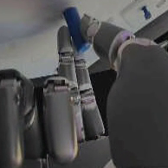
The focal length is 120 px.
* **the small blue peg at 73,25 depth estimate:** 115mm
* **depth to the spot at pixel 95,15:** 161mm
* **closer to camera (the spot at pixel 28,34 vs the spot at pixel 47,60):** the spot at pixel 28,34
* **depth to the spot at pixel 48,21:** 130mm
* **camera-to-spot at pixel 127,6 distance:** 169mm
